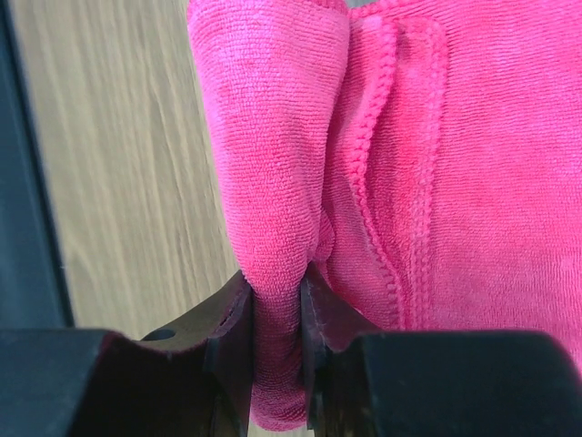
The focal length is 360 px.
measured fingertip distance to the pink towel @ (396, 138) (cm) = 7
